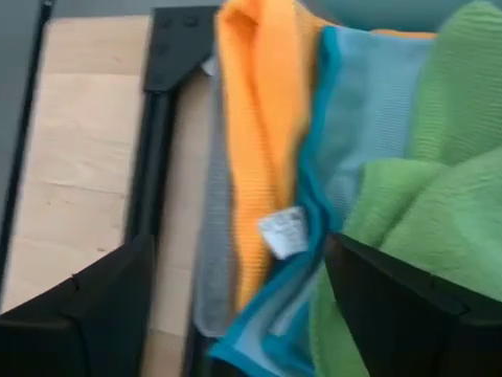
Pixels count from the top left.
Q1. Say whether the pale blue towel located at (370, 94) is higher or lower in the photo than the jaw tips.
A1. higher

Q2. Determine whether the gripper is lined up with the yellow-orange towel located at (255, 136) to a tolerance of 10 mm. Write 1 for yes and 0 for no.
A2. 0

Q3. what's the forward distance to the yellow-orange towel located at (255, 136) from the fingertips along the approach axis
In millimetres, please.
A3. 52

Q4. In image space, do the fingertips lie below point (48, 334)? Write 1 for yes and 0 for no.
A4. 0

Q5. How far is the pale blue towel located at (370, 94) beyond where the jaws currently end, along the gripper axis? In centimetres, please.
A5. 7.9

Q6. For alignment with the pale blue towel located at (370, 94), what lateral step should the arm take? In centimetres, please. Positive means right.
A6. +7.0

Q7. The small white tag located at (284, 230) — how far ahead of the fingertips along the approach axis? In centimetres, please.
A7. 3.2

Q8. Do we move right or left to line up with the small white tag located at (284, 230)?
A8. right

